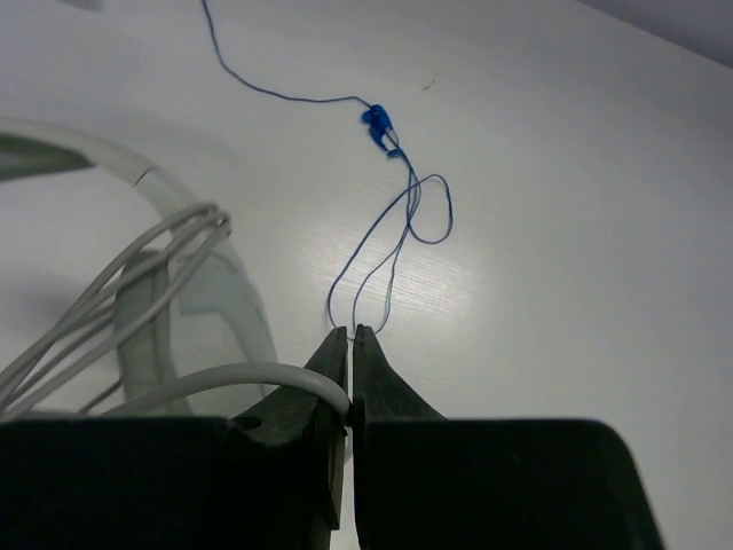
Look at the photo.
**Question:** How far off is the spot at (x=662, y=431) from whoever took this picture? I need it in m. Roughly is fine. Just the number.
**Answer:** 0.46

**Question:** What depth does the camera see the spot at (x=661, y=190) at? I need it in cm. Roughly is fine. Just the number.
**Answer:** 52

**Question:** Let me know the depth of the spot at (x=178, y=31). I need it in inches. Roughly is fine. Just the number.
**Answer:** 17

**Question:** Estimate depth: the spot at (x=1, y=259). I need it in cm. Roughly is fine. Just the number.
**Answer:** 37

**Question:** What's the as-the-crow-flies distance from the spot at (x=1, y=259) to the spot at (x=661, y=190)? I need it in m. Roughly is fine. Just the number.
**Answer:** 0.66

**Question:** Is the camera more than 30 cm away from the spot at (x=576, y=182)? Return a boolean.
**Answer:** True

